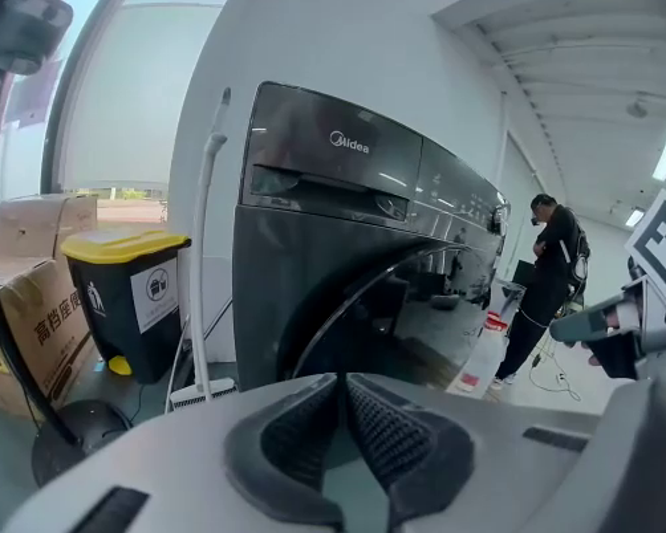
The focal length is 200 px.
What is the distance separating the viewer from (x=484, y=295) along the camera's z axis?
0.398m

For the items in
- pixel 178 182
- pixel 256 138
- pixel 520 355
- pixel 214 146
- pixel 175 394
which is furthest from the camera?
pixel 520 355

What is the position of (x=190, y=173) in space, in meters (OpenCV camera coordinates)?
(-0.573, -0.380, 0.679)

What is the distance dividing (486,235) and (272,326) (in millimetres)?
427

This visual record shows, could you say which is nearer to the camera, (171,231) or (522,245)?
(171,231)

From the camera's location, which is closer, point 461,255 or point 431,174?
point 431,174

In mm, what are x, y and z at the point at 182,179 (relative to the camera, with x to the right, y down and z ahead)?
(-605, -354, 673)

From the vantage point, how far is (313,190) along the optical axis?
204 mm

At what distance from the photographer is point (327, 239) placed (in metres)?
0.222

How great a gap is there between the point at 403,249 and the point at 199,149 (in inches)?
34.63

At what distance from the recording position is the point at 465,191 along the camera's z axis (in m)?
0.281

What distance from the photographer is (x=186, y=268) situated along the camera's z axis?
2.349ft

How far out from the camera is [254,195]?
0.186 m

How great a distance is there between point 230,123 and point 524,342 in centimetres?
214.6

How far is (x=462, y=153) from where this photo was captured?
4.080 feet

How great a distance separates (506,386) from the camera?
1.174 meters

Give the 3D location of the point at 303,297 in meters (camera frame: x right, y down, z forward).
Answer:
(-0.035, 0.036, 0.231)

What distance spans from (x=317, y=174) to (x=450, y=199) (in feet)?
0.676

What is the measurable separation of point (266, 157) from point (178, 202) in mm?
776

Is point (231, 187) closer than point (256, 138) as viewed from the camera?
No

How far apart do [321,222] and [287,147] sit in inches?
3.32

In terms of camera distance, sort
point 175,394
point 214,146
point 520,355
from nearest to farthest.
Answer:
point 214,146
point 175,394
point 520,355

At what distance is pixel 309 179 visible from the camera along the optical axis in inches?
7.85
